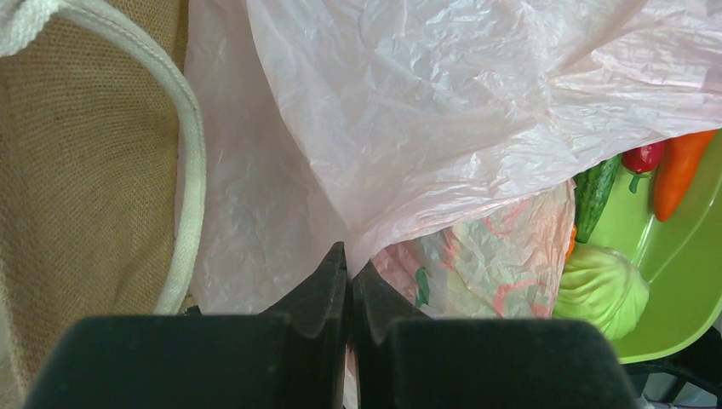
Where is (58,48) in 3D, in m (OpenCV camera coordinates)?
(-0.125, -0.068, 0.153)

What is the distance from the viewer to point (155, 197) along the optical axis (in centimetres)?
26.2

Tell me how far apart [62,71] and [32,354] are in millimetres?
116

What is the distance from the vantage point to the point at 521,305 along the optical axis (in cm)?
28.8

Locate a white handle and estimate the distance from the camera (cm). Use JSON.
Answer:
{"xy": [194, 170], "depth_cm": 23.6}

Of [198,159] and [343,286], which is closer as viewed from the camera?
[343,286]

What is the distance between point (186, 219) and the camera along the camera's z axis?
0.244m

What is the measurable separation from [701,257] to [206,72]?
487 mm

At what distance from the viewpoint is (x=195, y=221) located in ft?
0.802

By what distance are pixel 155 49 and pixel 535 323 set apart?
18.3 centimetres

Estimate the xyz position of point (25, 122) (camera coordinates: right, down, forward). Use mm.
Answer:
(-114, -30, 126)

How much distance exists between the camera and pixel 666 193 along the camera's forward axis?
0.370 meters

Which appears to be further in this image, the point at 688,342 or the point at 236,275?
the point at 688,342

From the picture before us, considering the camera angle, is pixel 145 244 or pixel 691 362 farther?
pixel 691 362

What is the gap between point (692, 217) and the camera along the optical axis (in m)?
0.369

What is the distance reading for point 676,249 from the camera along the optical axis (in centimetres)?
38.4

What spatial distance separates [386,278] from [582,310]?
0.181 meters

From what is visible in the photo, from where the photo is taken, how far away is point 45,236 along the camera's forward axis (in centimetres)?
13.7
